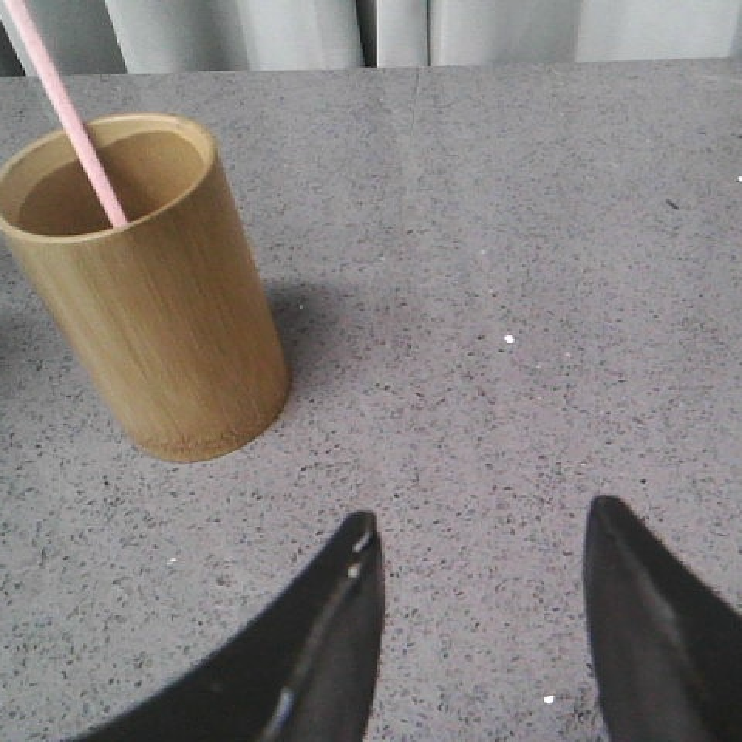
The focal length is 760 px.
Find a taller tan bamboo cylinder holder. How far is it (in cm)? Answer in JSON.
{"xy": [158, 300], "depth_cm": 27.6}
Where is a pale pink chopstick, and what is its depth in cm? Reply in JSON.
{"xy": [37, 50], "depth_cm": 28.1}
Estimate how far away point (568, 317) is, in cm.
40.3
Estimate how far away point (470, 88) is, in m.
0.574
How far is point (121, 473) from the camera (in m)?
0.341
